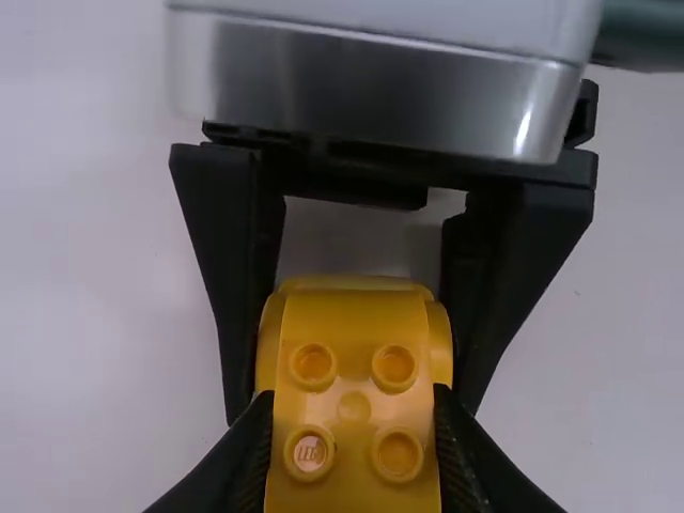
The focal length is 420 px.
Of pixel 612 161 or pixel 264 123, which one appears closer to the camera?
pixel 264 123

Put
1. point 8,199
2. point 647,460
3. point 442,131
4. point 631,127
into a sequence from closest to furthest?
point 442,131 → point 647,460 → point 8,199 → point 631,127

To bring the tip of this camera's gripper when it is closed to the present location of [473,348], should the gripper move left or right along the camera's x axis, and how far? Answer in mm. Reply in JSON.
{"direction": "right", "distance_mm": 32}

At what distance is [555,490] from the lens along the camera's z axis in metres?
0.129

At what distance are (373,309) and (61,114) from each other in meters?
0.180

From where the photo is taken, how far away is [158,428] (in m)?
0.132

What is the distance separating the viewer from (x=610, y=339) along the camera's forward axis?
0.150m

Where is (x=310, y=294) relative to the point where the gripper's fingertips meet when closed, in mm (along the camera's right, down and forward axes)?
(-10, -26, 6)

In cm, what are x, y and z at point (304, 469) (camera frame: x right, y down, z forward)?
(-0.9, 3.9, 7.7)

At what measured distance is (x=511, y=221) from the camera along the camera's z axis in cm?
9.9

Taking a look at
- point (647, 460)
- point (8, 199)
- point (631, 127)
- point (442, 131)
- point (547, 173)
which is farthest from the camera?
point (631, 127)

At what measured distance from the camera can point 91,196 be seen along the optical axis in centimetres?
16.8

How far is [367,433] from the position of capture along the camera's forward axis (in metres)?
0.079

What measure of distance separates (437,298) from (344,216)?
1.92 inches

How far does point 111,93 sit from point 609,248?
0.228m

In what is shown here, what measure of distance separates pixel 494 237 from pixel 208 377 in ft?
0.332

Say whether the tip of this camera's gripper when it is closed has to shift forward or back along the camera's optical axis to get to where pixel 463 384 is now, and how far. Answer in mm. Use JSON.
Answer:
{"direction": "forward", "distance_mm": 20}

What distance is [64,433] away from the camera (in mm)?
130

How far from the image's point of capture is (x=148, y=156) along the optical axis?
0.581 ft

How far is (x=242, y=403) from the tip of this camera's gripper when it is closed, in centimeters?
4.1

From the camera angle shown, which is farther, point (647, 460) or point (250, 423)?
point (647, 460)

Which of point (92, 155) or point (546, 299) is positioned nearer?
point (546, 299)

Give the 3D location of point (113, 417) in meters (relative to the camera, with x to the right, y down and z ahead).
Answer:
(-0.076, 0.050, 0.133)

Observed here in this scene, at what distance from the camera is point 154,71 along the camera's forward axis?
19.9cm

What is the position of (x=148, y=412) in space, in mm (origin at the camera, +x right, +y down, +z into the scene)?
(-66, 49, 134)

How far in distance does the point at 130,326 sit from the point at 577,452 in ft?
0.512

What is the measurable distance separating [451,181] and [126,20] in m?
0.205
